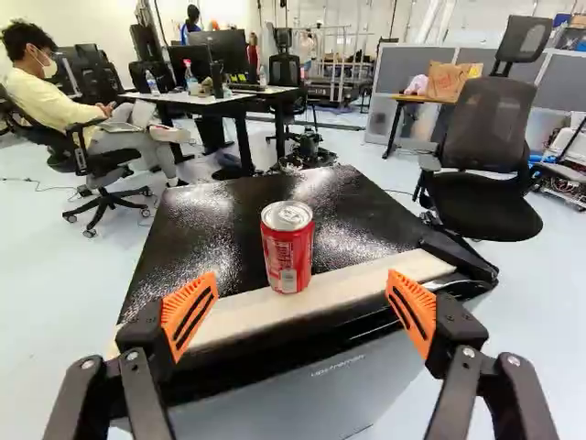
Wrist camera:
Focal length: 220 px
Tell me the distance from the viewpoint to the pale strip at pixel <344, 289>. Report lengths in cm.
27.4 centimeters, roughly.
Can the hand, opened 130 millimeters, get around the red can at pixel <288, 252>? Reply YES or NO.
YES
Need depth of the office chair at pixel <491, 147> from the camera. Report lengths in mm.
1154 millimeters, roughly.
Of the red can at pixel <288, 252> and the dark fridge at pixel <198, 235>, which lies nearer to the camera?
The red can is nearer the lens.
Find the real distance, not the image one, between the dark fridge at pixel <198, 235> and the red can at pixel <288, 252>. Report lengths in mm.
Best guess: 202 millimeters.
